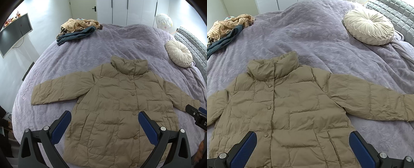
How far away does pixel x=301, y=29 sit from the point where this was shot?
[a] 195 millimeters
[b] 634 millimeters
[c] 352 millimeters
[b] 634 millimeters
How far away does pixel x=311, y=148 sit from the point where this was shot?
[a] 257 millimeters
[b] 165 millimeters
[a] 257 millimeters
How far away does the round cream cushion seen at x=369, y=27 sit from the point where this was shot?
[a] 297 millimeters
[b] 540 millimeters
[b] 540 millimeters
How far away does the tan quilted puffer jacket seen at x=288, y=118 sit from the point where this was shot?
[a] 327 millimeters
[b] 175 millimeters
[a] 327 millimeters
